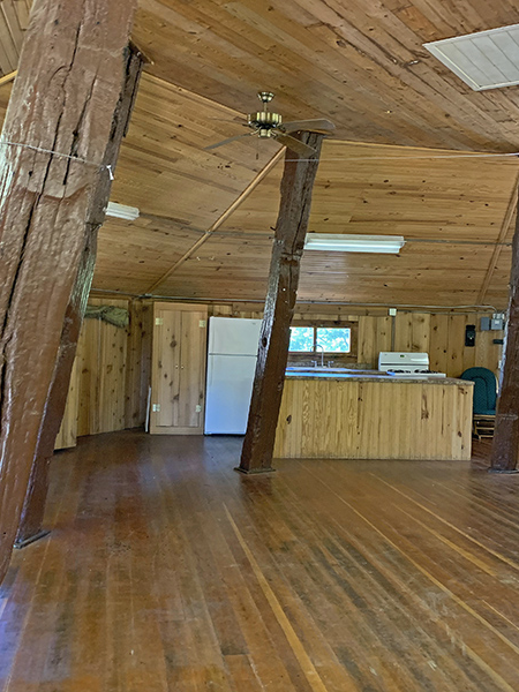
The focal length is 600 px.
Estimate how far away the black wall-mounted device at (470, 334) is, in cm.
875.8
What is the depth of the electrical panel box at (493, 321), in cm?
857.8
